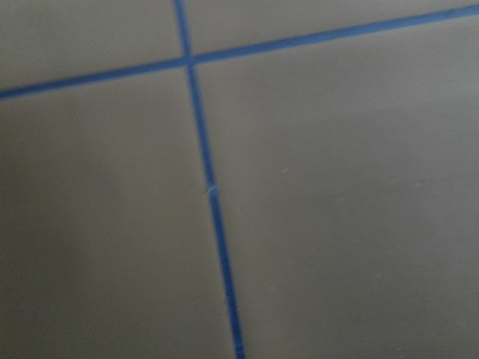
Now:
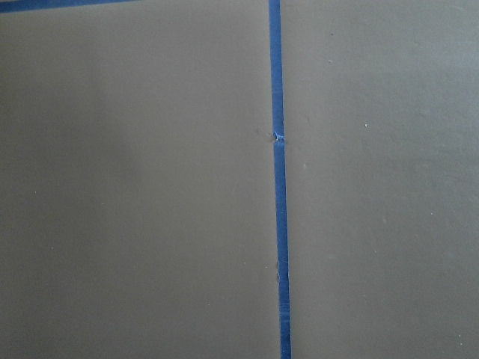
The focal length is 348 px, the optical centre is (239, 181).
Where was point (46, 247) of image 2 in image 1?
[34, 278]
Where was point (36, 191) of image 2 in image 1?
[22, 226]
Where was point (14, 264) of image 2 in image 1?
[4, 296]
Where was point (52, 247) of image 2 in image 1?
[39, 278]
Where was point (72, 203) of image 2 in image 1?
[57, 235]
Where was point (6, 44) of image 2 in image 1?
out of view
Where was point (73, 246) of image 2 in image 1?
[59, 276]
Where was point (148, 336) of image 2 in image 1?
out of view
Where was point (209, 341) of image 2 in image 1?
out of view
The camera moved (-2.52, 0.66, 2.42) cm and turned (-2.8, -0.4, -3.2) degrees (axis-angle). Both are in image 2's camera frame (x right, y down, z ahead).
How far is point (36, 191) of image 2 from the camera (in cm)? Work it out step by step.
Same point in image 1: (22, 226)
Lens distortion: small
With the camera's turn undone = (22, 226) rotated by (2.8, 0.4, 3.2) degrees = (25, 197)
Shift in x = 25 - 36 = -11 px
Pixels from centre = 25 - 239 = -214 px
Depth = (focal length × move right - pixels from centre × move ahead) / shift = (348 × (-2.52) - (-214) × 2.42) / (-11) = (-876.96 - (-517.88)) / (-11) = -359.08 / (-11) = 32.6 cm
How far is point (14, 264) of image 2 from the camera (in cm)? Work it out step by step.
Same point in image 1: (4, 296)
Lens distortion: small
With the camera's turn undone = (4, 296) rotated by (2.8, 0.4, 3.2) degrees = (5, 264)
Shift in x = 5 - 14 = -9 px, too small to triangulate
Depth by eye ≈ 33.6 cm
